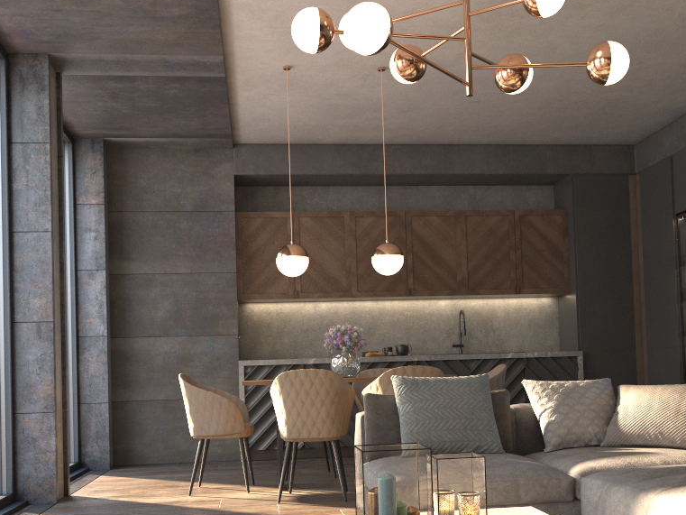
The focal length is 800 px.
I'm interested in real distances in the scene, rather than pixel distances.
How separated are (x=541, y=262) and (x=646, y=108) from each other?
5.89 feet

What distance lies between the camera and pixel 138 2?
4.87 meters

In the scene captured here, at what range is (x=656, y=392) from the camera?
405 centimetres

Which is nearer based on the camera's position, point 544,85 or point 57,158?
point 57,158

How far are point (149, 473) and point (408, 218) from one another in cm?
354

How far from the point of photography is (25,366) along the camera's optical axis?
17.1ft

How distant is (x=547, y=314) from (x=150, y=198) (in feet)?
14.0

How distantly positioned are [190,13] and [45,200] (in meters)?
1.56

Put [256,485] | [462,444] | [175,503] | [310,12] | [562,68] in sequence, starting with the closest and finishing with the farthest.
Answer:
[310,12]
[462,444]
[175,503]
[256,485]
[562,68]

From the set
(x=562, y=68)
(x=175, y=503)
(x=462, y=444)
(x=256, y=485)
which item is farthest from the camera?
(x=562, y=68)

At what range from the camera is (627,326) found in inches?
316

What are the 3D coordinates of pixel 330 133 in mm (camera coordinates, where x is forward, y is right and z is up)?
(7672, -118, 1149)

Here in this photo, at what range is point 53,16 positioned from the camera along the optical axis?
16.5ft

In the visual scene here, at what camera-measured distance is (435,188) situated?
8554 millimetres

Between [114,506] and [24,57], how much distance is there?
3038 millimetres

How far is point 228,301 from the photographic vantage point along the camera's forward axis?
7.66 m

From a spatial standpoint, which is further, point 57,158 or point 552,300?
point 552,300

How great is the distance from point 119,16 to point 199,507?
3037 mm

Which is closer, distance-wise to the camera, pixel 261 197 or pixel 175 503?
pixel 175 503

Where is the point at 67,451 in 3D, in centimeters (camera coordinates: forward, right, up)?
(548, -194, -136)

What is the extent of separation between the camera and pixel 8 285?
5230mm

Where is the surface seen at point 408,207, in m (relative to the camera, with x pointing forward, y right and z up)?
(8.49, 0.69, 0.51)

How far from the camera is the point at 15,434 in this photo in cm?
515
